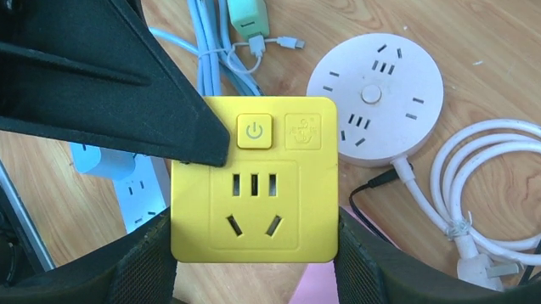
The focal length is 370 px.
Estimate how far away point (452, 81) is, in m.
0.29
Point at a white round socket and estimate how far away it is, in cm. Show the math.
Position in the image: (376, 74)
Edge pixels: (349, 39), (412, 153)
Size in pixels = √((412 − 349)² + (153 − 39)²) = 130 px
Actual size ≈ 10.2 cm
Distance = focal length × actual size / size in pixels = 370 × 10.2 / 130 = 29.0 cm
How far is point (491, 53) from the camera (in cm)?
28.1
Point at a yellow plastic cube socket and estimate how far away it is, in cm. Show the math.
Position in the image: (253, 210)
Edge pixels: (171, 179), (337, 179)
Size in pixels = 337 − 171 = 166 px
Actual size ≈ 5.8 cm
Distance = focal length × actual size / size in pixels = 370 × 5.8 / 166 = 12.9 cm
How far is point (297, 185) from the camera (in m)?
0.13
